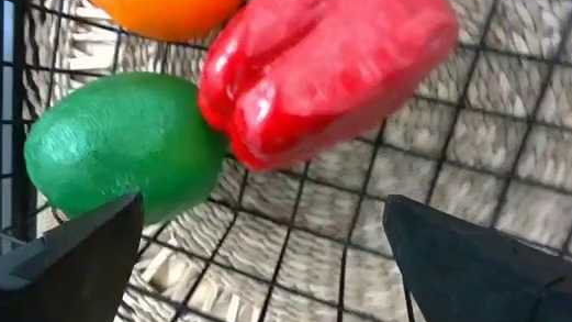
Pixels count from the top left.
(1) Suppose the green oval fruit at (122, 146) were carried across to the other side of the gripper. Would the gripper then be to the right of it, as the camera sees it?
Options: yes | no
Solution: no
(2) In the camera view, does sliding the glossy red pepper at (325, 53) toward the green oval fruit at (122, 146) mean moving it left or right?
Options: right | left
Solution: left
